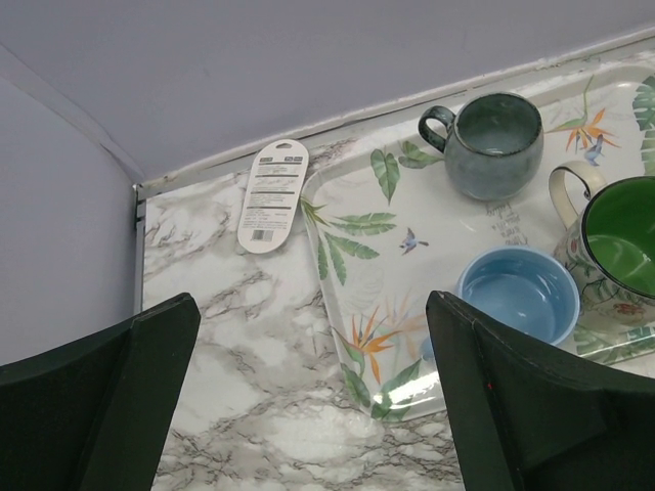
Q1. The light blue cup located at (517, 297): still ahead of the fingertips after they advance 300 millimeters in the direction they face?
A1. No.

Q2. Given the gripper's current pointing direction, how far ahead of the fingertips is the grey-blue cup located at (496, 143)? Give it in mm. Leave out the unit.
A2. 260

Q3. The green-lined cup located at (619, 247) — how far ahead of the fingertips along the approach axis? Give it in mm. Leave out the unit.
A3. 166

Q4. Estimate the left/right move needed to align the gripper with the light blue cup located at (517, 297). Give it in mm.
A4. right: 192

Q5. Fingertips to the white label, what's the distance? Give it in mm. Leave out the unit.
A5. 374

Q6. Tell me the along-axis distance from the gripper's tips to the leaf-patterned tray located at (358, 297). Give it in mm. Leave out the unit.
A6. 163

